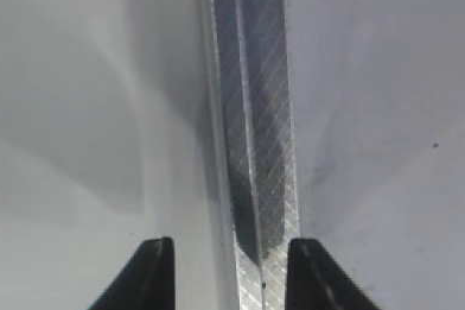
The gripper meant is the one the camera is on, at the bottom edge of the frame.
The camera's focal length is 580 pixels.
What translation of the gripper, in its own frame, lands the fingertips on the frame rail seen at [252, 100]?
right: 0.5 centimeters / up: 3.3 centimeters / forward: 3.2 centimeters
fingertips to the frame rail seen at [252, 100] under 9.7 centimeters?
yes
